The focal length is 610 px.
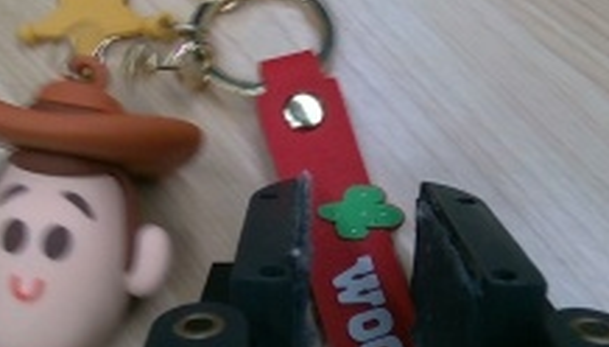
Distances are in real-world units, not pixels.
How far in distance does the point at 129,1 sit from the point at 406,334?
0.092 m

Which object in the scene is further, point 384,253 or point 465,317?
point 384,253

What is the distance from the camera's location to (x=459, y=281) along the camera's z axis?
0.241ft

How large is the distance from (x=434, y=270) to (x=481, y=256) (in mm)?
11

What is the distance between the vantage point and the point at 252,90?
12.5cm

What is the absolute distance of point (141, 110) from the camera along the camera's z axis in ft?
0.410

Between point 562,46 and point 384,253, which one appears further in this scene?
point 562,46

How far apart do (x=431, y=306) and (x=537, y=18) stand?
0.258 ft

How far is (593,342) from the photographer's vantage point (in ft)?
0.210

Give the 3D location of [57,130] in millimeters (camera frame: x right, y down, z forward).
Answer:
(-38, -6, 93)

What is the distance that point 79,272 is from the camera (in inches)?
3.75

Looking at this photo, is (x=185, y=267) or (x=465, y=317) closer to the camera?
(x=465, y=317)

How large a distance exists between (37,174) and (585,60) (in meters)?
0.109

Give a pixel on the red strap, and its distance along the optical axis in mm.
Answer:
[370,340], 93 mm

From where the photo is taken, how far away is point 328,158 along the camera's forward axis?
114 mm

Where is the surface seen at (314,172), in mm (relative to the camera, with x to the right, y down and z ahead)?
(2, 0, 111)

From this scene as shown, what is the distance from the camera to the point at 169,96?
0.413ft

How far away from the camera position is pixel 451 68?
0.419ft
